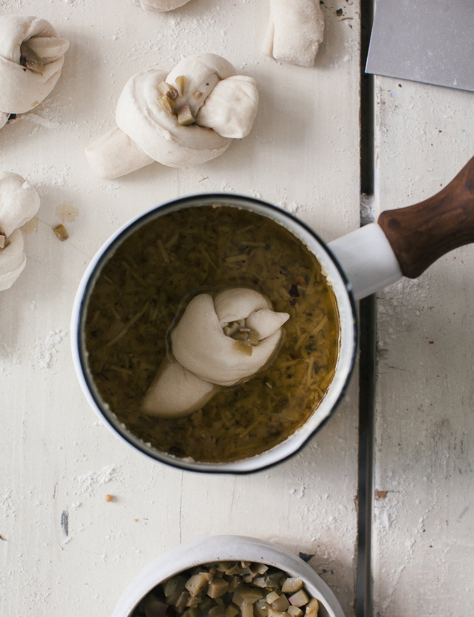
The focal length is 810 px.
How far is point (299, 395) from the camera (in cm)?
40.8
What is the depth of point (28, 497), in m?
0.441
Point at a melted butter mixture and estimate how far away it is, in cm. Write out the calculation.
Pixel: (161, 296)
Endpoints: (123, 242), (305, 418)
Size in pixels = √((305 - 123)² + (418 - 242)²) = 253 px
True size ≈ 12.7 cm
Distance from the camera = focal length · true size / size in pixels = 810 · 12.7 / 253 = 40.7 cm
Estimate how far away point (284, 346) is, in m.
0.415
